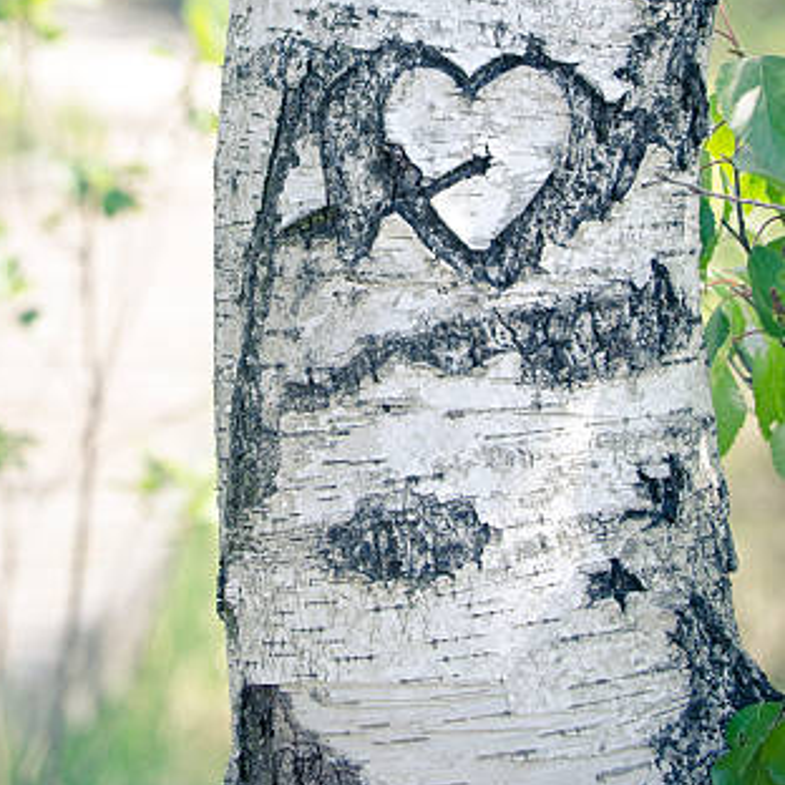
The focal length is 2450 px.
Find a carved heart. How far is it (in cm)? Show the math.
Pixel: (474, 132)
Endpoints: (396, 81), (542, 184)
Apparent span = sqrt((542 - 396)^2 + (184 - 81)^2) = 179 px
Real span: about 7.9 cm
Distance = focal length * real span / apparent span = 2450 * 7.9 / 179 = 108.1 cm
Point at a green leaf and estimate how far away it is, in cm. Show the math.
Pixel: (725, 401)
Endpoints: (723, 348), (728, 449)
Apparent span = sqrt((728 - 723)^2 + (449 - 348)^2) = 101 px
Real span: about 5.1 cm
Distance = focal length * real span / apparent span = 2450 * 5.1 / 101 = 123.7 cm
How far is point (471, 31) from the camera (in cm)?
108.3
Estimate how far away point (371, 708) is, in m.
1.081
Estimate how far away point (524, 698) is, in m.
1.081
